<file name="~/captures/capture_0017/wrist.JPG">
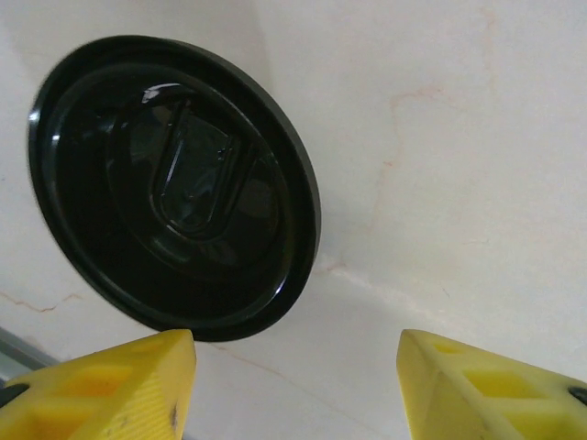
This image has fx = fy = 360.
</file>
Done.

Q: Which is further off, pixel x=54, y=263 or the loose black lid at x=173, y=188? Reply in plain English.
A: Farther: pixel x=54, y=263
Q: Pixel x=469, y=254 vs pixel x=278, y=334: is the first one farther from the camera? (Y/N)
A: N
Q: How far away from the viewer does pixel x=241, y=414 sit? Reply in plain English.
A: It's about 5.9 in away.
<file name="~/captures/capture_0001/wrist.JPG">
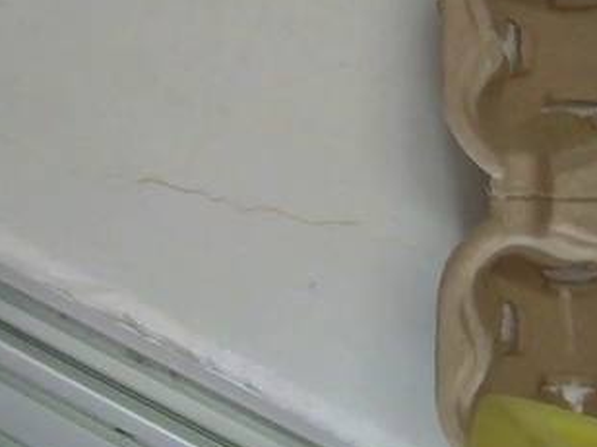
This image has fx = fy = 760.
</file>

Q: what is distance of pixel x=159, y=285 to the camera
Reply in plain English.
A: Roughly 13.2 in.
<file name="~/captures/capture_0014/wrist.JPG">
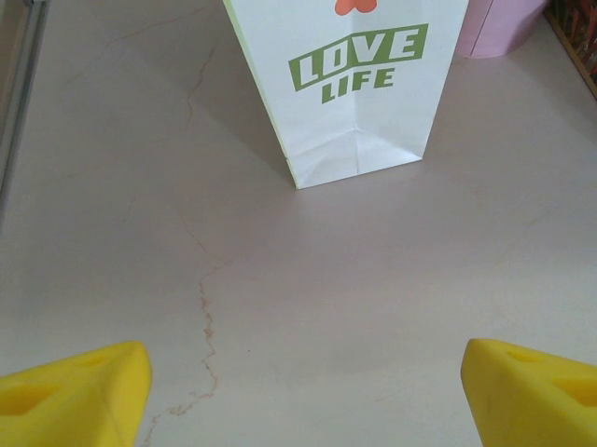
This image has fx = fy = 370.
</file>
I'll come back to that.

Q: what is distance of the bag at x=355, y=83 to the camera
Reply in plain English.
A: Its depth is about 8.6 in.
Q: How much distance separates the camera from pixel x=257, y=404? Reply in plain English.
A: About 10.2 in.
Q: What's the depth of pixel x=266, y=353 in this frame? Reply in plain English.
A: It's about 10.6 in away.
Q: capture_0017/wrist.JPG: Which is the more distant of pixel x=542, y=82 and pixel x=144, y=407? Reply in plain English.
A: My answer is pixel x=542, y=82.
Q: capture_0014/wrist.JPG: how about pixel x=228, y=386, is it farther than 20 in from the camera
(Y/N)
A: N
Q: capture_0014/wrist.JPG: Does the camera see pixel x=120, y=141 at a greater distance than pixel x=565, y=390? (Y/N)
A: Y
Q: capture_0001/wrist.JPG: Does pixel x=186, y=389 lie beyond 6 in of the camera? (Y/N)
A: Y
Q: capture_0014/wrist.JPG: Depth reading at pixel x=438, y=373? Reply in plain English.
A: Close to 9.9 in.
